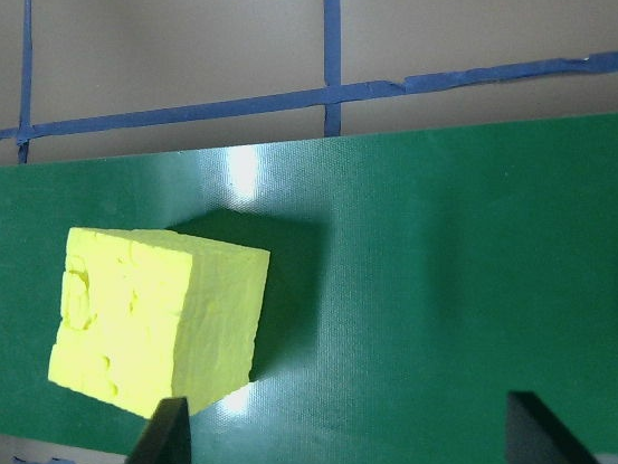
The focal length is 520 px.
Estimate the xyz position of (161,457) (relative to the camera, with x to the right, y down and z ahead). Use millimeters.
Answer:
(-34, 52, 120)

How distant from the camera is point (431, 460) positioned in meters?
0.20

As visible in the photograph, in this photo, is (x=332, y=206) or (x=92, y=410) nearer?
(x=332, y=206)

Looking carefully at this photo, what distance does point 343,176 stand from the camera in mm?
218

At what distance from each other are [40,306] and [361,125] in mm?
199

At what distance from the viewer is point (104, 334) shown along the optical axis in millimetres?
200

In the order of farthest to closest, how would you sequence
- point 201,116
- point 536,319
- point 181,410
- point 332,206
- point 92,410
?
point 201,116 > point 92,410 > point 332,206 > point 536,319 > point 181,410

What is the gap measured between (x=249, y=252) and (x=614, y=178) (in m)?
0.14

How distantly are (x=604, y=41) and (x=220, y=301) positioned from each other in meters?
0.22

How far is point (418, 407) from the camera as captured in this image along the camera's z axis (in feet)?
0.67

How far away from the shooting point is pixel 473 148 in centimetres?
19.9

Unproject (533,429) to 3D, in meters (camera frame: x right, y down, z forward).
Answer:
(0.055, 0.049, 0.128)

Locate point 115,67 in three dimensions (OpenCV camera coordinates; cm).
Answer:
(-13.3, -11.3, 35.1)

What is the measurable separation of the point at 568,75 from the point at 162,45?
24.4 centimetres

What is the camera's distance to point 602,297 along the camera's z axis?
7.19 inches

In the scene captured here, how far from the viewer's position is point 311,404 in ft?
0.72

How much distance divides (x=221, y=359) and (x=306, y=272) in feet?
0.16

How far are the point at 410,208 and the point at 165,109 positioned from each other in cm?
19.8

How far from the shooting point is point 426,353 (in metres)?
0.20

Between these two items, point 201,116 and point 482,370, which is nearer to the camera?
point 482,370

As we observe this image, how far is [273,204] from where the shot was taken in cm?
23.0

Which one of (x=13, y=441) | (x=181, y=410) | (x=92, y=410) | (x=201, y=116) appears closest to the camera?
(x=181, y=410)

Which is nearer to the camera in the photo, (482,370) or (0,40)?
(482,370)
